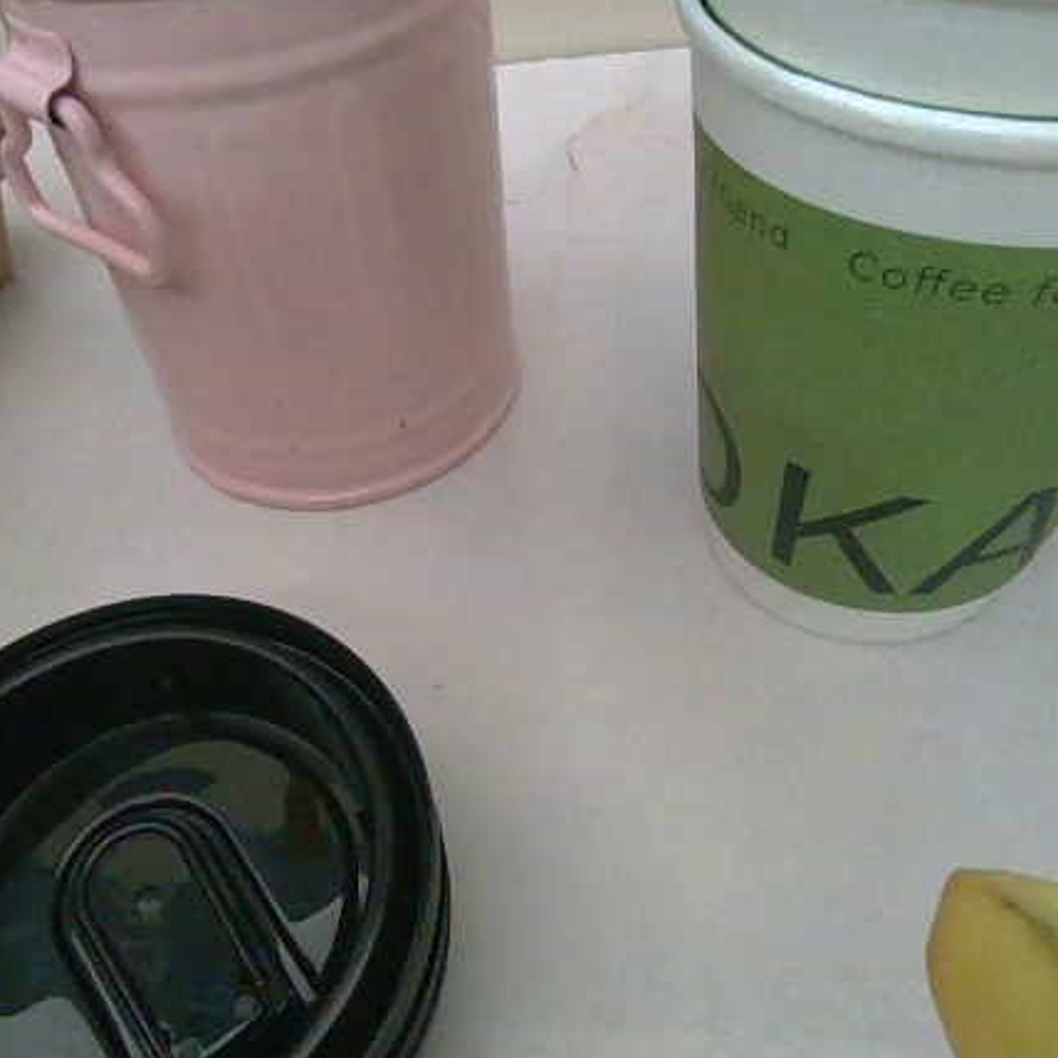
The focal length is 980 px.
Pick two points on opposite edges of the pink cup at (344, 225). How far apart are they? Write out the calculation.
Real size ~ 8.5 cm
Endpoints: (80, 246), (499, 214)
Apparent size = sqrt((499 - 80)**2 + (246 - 214)**2) = 420 px
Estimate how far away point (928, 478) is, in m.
0.146
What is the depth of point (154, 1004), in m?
0.135
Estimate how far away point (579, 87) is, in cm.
34.8
